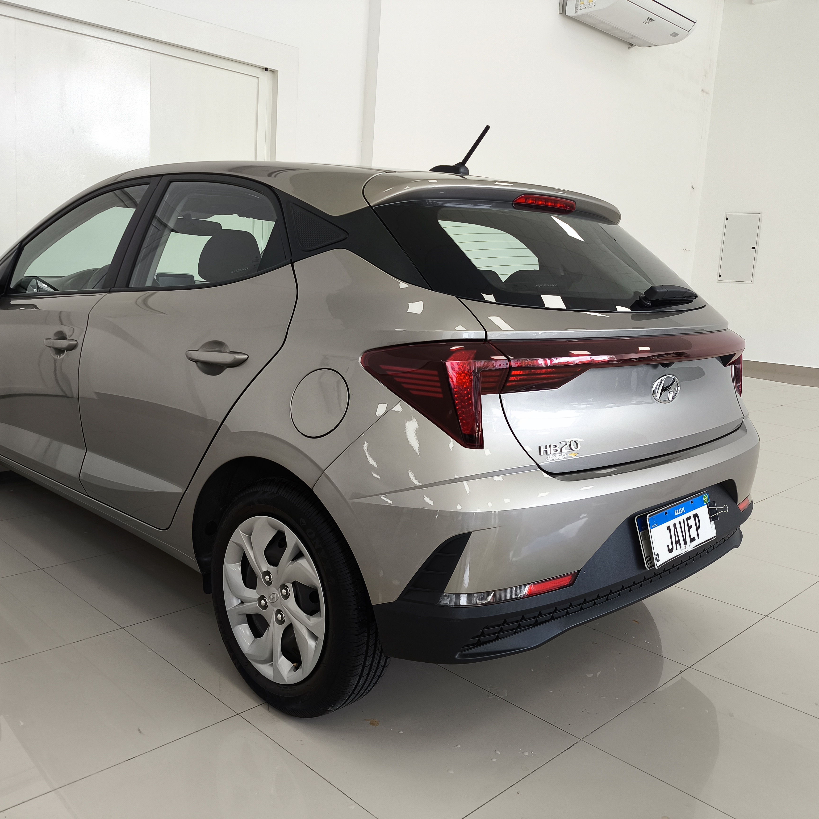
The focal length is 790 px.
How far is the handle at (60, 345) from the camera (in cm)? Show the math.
Endpoints: (43, 343), (77, 346)
Actual span ≈ 11.7 cm
Span in the image = √((77 − 43)² + (346 − 343)²) = 34 px
Depth = focal length × actual span ÷ span in the image = 790 × 11.7 ÷ 34 = 271.9 cm
